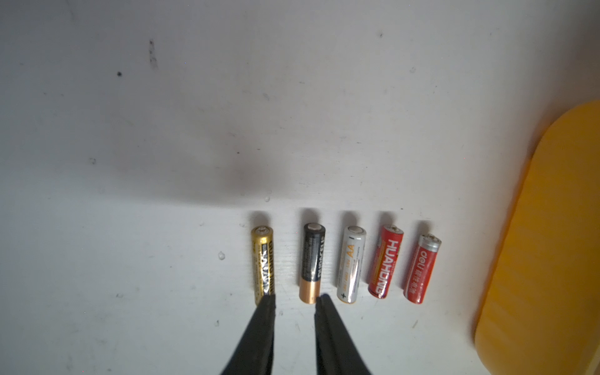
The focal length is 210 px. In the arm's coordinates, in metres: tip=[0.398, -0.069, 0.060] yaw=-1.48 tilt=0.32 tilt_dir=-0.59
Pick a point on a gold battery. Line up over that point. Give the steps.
Gold battery: at (261, 232)
Where the gripper would land: (283, 250)
Gap right in the picture ≈ -0.013 m
Gap up in the picture ≈ 0.017 m
Picture right, in the arm's axes = (cos(yaw), sin(yaw)) = (cos(-1.48), sin(-1.48)) = (0.091, -0.996)
Picture up, in the arm's axes = (-sin(yaw), cos(yaw)) = (0.996, 0.091)
Move = gap right × picture right + gap up × picture up = -0.013 × (0.091, -0.996) + 0.017 × (0.996, 0.091) = (0.016, 0.014) m
Target = tip + move = (0.398, -0.069) + (0.016, 0.014) = (0.414, -0.055) m
Length of the move = √(0.016² + 0.014²) = 0.021 m
Already lined up (within 0.02 m)? 0.021 ≥ 0.02, so no
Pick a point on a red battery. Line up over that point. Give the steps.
Red battery: at (390, 237)
Where the gripper would land: (283, 250)
Gap right in the picture ≈ 0.070 m
Gap up in the picture ≈ 0.008 m
Picture right, in the arm's axes = (cos(yaw), sin(yaw)) = (cos(-1.48), sin(-1.48)) = (0.091, -0.996)
Picture up, in the arm's axes = (-sin(yaw), cos(yaw)) = (0.996, 0.091)
Move = gap right × picture right + gap up × picture up = 0.070 × (0.091, -0.996) + 0.008 × (0.996, 0.091) = (0.014, -0.069) m
Target = tip + move = (0.398, -0.069) + (0.014, -0.069) = (0.412, -0.138) m
Length of the move = √(0.014² + (-0.069)²) = 0.070 m
Already lined up (within 0.02 m)? 0.070 ≥ 0.02, so no
